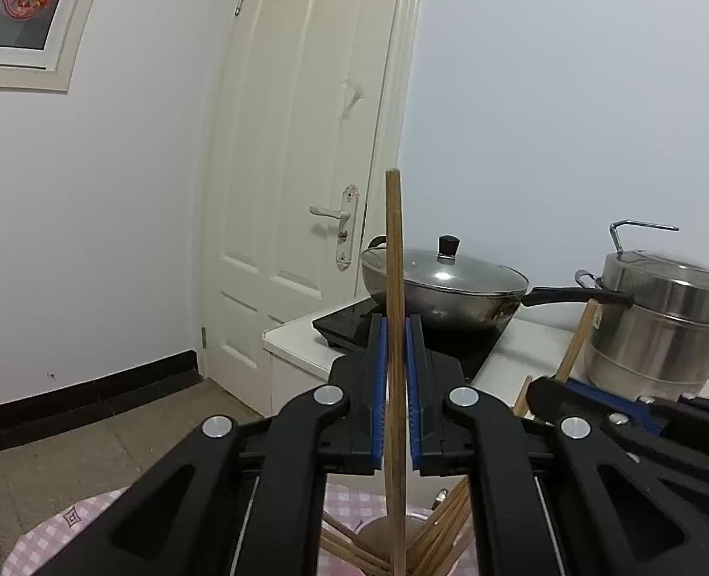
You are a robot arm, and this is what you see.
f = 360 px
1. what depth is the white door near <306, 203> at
43.8 inches
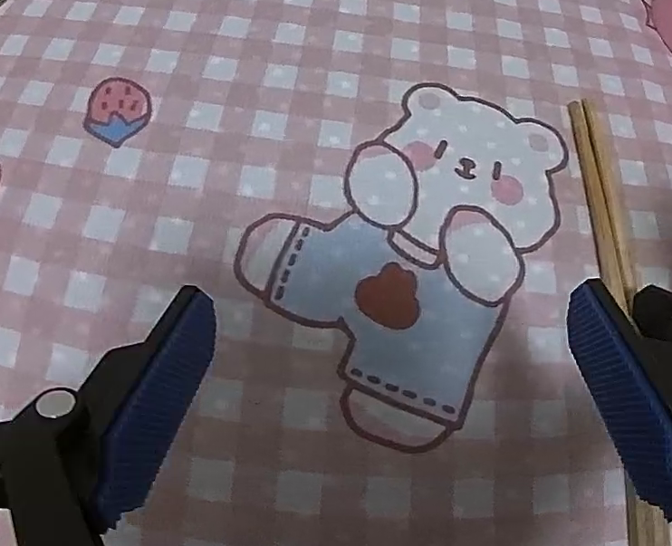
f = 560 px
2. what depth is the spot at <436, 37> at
8.6 inches
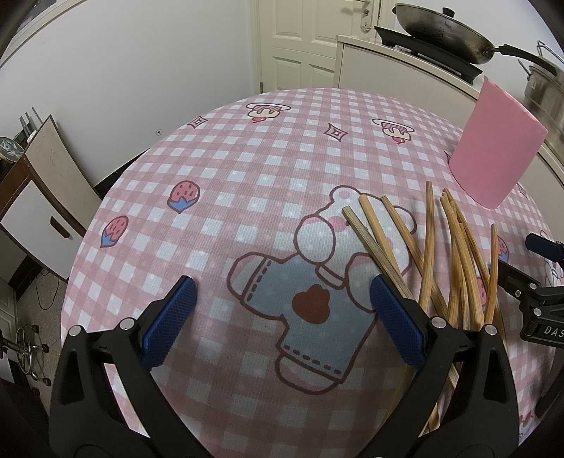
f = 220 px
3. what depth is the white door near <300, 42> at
36.3 inches
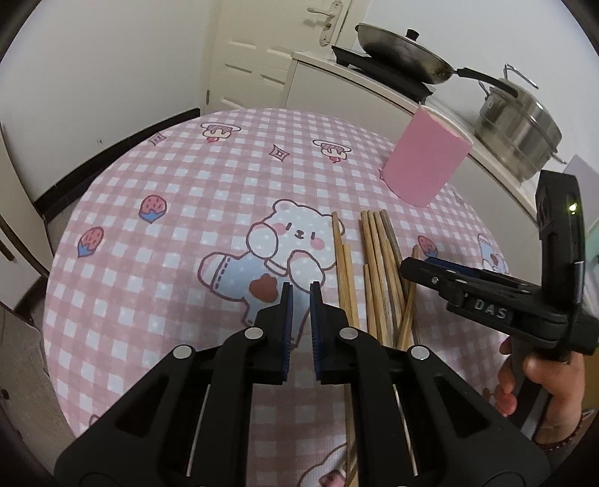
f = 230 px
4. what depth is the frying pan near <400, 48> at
16.1 inches
